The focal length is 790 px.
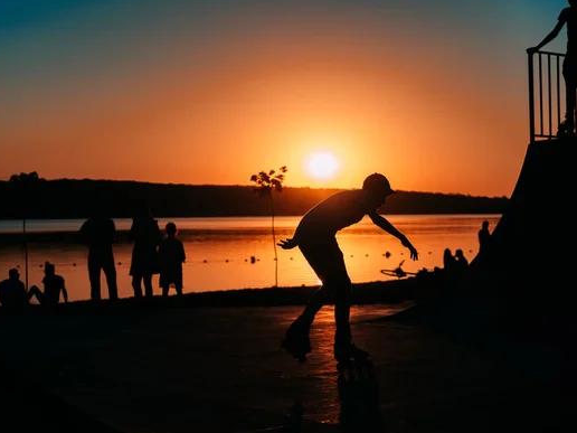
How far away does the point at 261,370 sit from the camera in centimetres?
753

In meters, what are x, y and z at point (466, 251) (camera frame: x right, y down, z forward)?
(16.28, 3.17, 72.21)

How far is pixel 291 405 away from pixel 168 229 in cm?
938

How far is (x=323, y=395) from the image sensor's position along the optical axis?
6.46 meters

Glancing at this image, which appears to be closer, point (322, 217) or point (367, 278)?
point (322, 217)

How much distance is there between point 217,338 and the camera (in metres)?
9.66

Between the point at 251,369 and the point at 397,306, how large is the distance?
6.57 m

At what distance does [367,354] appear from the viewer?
25.2ft

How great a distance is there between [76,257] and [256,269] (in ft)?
55.0

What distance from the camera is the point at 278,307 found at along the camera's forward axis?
13530 mm

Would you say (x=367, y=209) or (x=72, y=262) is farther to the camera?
(x=72, y=262)

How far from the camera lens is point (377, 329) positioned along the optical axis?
10.1m

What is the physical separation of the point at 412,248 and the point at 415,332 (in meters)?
2.81

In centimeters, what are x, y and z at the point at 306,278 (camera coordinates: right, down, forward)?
(98, 327, 4203)

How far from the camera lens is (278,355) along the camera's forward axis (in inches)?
331

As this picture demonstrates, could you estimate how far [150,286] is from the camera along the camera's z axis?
48.1ft

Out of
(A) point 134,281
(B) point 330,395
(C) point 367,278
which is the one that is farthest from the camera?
(C) point 367,278

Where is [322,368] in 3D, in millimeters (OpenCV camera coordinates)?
(331, 1476, 7671)

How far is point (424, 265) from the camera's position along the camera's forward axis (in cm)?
5392

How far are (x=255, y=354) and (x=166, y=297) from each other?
289 inches

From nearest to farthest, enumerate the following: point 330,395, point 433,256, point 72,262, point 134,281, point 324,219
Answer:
point 330,395, point 324,219, point 134,281, point 72,262, point 433,256

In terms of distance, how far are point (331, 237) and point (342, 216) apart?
233 millimetres

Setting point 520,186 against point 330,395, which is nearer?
point 330,395
